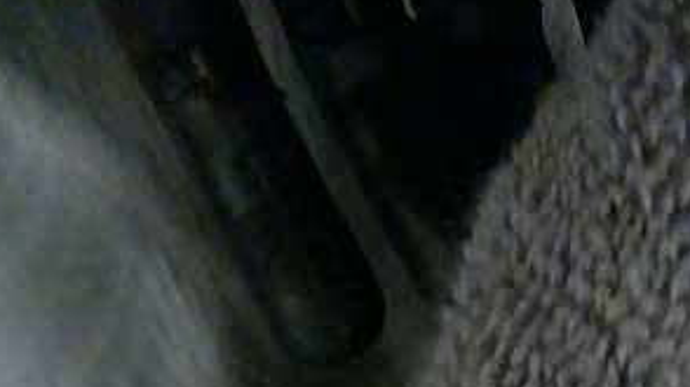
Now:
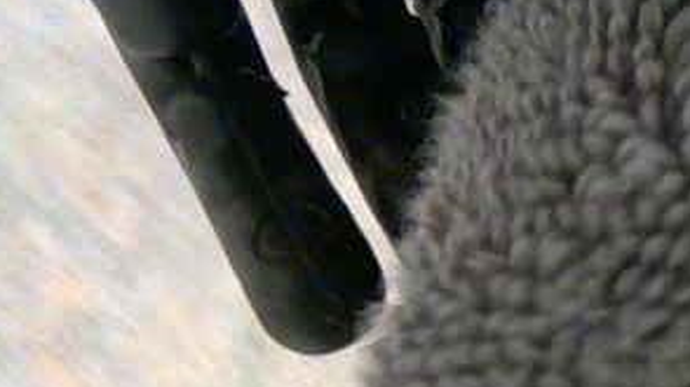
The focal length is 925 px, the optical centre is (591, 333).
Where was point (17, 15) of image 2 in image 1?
out of view
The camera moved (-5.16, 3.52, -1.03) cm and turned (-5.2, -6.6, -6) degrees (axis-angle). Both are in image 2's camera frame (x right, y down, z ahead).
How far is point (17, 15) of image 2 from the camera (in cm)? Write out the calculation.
In image 1: out of view, so can't triangulate
Depth: about 54.8 cm
